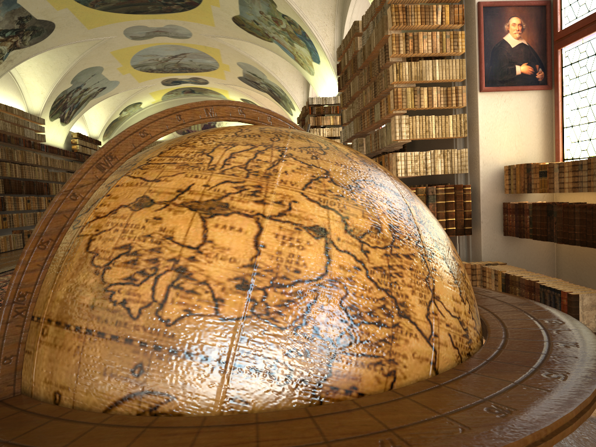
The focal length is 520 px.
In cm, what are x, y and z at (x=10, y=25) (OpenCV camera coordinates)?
(-823, -596, 1476)

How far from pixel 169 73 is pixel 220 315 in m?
26.1

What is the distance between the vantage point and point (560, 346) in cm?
82

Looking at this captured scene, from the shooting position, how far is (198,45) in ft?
66.6

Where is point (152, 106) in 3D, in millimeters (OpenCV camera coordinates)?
(-8582, -7477, 30376)

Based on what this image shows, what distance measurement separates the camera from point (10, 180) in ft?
56.5

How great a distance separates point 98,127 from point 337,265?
30.1 meters

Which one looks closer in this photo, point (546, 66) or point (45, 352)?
point (45, 352)

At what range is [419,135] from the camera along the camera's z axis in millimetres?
5885

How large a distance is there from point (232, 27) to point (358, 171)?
17.8 metres

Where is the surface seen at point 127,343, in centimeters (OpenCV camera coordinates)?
(-22, 14, 66)

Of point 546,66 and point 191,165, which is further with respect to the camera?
point 546,66

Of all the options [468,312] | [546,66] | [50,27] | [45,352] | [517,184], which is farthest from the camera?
[50,27]

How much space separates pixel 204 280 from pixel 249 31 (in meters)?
17.6

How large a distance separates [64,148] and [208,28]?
10.5 m

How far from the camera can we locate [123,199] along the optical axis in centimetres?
78

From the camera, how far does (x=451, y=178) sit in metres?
6.56

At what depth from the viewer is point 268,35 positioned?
16.4 m

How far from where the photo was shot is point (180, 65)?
23575mm

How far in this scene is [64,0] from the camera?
586 inches

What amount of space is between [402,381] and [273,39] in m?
17.1

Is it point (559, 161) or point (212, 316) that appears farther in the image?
point (559, 161)

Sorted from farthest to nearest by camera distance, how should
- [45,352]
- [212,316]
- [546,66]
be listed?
[546,66], [45,352], [212,316]
